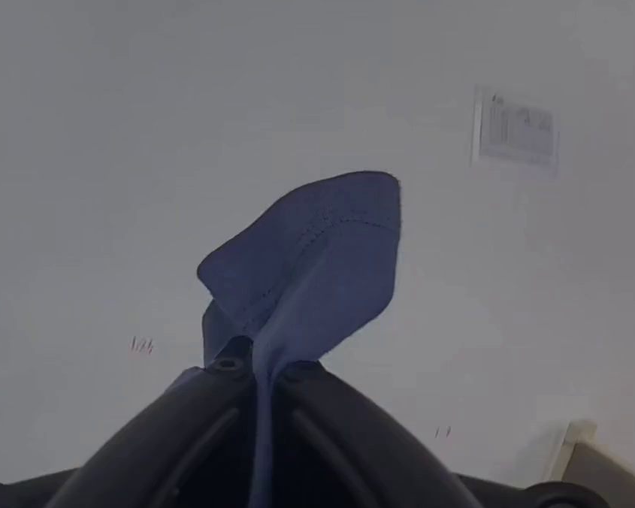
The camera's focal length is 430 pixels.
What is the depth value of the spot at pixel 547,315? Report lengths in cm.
87.5 centimetres.
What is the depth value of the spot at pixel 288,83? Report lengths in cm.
72.6 centimetres.
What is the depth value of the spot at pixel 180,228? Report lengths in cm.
71.9 centimetres.
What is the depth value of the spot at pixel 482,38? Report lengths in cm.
78.8 centimetres.
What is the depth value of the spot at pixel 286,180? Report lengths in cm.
74.4 centimetres.
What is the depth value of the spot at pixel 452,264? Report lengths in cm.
81.8 centimetres.
